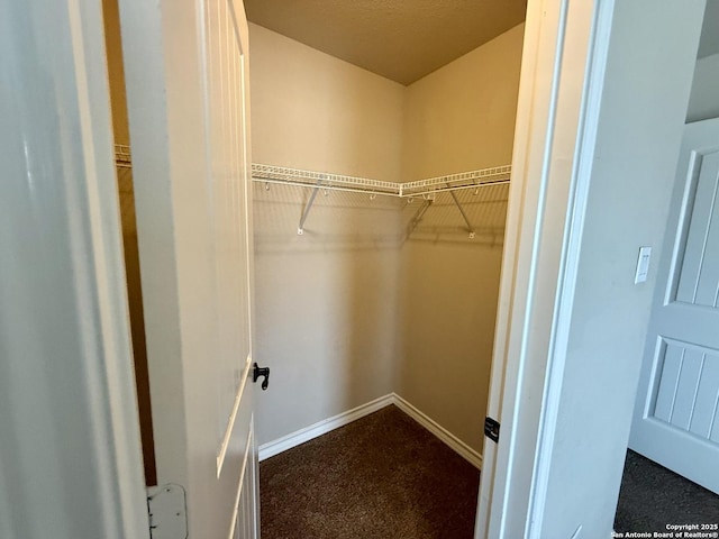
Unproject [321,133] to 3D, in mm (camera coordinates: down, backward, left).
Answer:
(-839, -1856, 231)

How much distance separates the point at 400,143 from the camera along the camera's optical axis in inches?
87.0

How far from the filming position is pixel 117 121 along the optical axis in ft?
1.77

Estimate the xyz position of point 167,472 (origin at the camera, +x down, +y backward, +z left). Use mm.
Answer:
(249, -370, 235)

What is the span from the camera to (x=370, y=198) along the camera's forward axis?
2.07 m

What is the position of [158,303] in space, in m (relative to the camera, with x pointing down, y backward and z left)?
(0.04, -0.34, 0.23)

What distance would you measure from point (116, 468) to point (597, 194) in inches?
40.5

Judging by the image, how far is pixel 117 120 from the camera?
539mm

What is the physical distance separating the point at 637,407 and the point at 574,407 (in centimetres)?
164

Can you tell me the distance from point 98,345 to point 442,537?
5.81 ft

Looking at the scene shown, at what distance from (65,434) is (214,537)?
0.39 metres

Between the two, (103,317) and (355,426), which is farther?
(355,426)

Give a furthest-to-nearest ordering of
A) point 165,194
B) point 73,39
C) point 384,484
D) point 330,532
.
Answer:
1. point 384,484
2. point 330,532
3. point 165,194
4. point 73,39

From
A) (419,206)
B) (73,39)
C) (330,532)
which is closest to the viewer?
(73,39)

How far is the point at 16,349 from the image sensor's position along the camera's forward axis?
25cm

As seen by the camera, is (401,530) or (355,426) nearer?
(401,530)

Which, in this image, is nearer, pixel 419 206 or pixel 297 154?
pixel 297 154

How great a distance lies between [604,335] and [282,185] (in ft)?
5.24

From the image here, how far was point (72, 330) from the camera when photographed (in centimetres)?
27

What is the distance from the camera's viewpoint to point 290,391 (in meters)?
1.96

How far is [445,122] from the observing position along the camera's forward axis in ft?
6.26

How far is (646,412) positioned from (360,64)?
2867 millimetres

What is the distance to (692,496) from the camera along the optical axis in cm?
166
